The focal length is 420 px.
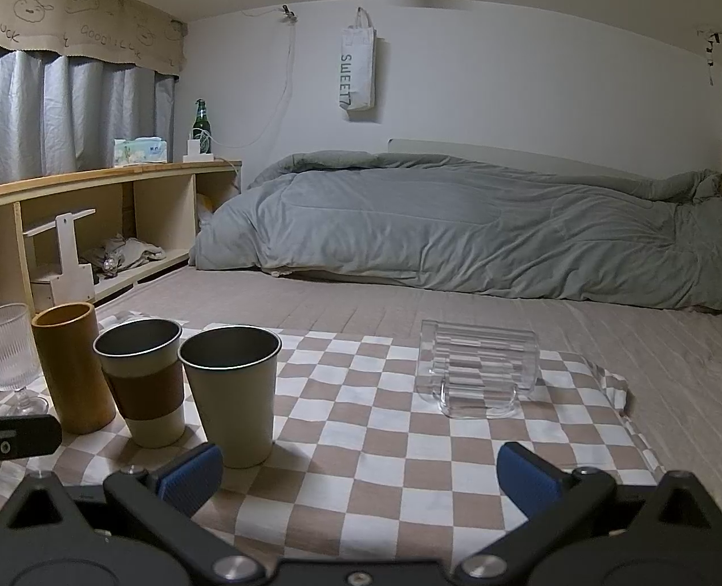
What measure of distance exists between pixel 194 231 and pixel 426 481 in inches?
47.13

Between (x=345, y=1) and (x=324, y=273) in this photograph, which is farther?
(x=345, y=1)

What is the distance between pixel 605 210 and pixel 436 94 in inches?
27.51

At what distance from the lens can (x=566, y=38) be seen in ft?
4.033

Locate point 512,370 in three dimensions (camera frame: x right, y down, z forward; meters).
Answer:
(0.161, 0.080, 0.426)

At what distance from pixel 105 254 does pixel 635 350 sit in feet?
4.341

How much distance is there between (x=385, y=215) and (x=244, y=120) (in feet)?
2.505

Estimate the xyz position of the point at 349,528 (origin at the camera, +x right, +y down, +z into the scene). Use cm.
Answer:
(-0.9, 16.7, 27.0)

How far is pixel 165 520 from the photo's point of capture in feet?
0.203

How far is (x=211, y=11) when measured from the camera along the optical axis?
1.347m

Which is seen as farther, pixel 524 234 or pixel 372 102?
pixel 372 102

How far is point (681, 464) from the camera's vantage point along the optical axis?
1.328ft

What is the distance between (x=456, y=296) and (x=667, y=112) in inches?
47.26

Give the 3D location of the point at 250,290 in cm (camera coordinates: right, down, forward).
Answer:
(-27.8, -0.9, 105.2)

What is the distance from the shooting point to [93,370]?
35.5 centimetres

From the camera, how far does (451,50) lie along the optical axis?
4.353 ft

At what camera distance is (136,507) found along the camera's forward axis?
64 millimetres

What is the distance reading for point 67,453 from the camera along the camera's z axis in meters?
0.319

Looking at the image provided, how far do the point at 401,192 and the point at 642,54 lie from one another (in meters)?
1.151

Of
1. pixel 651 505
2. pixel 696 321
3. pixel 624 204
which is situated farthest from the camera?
pixel 624 204

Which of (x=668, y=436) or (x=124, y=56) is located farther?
(x=124, y=56)

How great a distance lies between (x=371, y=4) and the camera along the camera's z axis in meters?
1.311

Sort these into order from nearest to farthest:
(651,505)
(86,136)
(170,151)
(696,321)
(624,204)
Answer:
(651,505), (696,321), (86,136), (624,204), (170,151)
